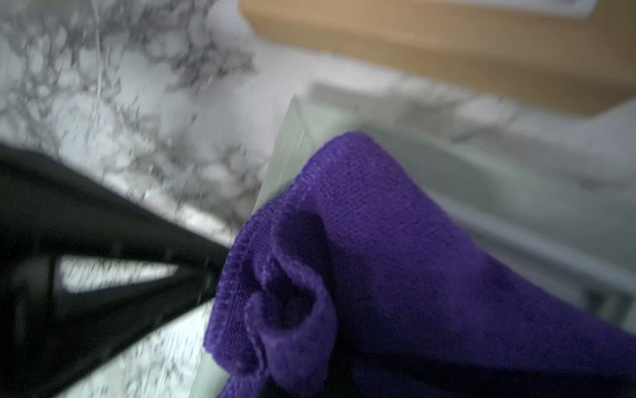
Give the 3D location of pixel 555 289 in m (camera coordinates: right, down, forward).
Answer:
(0.081, 0.029, 0.073)

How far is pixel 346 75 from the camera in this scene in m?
0.103

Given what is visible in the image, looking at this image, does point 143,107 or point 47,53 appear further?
point 47,53

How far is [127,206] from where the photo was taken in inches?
2.92

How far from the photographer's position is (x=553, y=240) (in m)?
0.073

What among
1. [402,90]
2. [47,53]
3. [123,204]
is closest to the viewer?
[123,204]

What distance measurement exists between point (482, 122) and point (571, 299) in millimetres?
61

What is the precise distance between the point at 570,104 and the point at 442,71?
4.1 centimetres

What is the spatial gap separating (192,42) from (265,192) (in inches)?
4.29

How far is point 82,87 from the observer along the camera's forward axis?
0.175 m

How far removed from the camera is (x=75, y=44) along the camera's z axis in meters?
0.180

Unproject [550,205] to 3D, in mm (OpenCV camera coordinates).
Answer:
(80, 3, 74)

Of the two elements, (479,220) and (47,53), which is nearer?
(479,220)

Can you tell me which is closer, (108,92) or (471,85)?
(471,85)

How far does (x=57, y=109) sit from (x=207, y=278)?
0.215 meters

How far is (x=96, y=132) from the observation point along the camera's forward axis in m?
0.167

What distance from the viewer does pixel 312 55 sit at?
110 millimetres

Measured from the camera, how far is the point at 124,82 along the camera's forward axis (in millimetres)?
159

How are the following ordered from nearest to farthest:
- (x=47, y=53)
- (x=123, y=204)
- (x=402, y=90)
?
(x=123, y=204), (x=402, y=90), (x=47, y=53)

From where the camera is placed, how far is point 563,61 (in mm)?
66

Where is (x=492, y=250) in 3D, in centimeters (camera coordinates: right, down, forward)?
(6.7, 1.9, 8.2)

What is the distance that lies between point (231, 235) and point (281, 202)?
0.173ft

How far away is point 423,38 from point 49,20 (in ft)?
1.006
